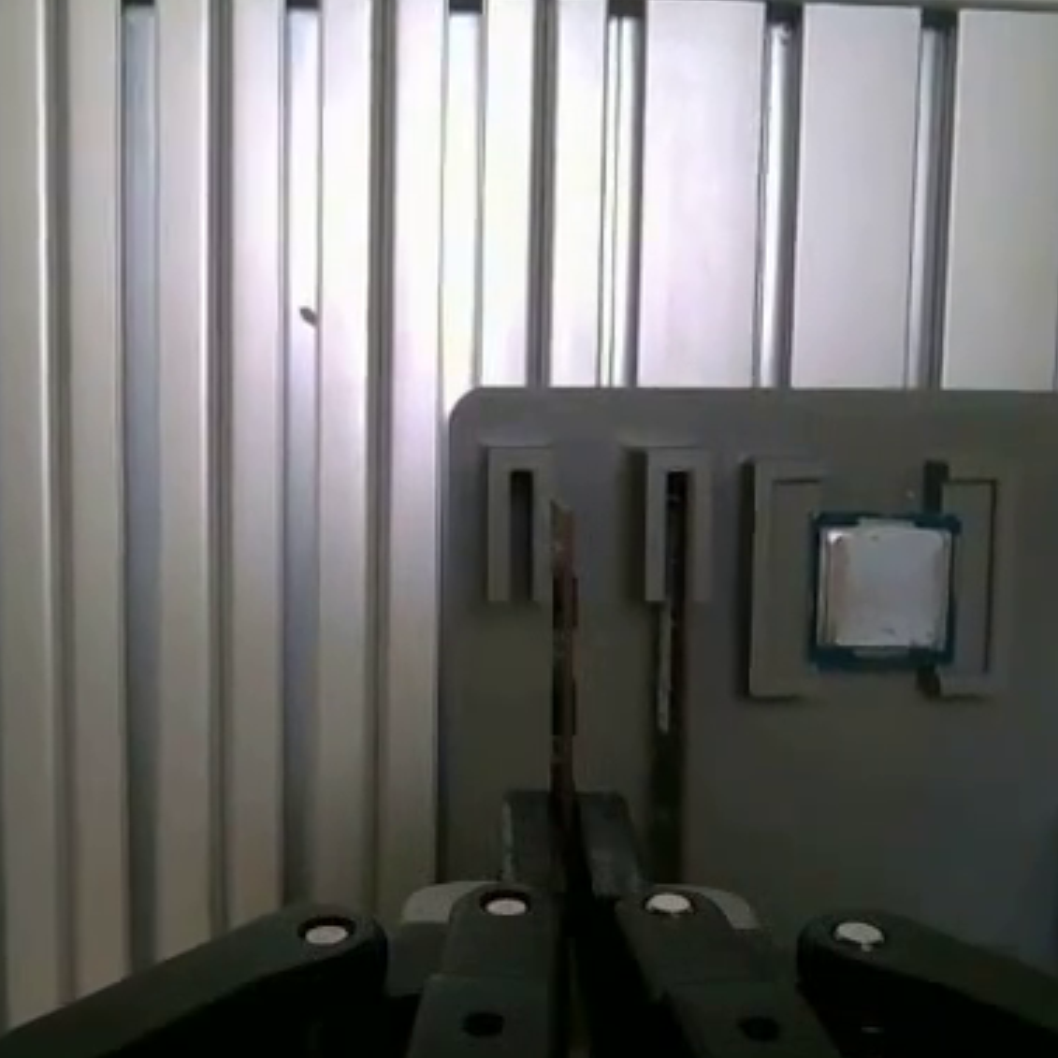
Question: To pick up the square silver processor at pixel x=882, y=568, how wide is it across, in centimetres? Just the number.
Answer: 3.2

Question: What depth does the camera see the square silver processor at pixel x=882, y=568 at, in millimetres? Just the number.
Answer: 264

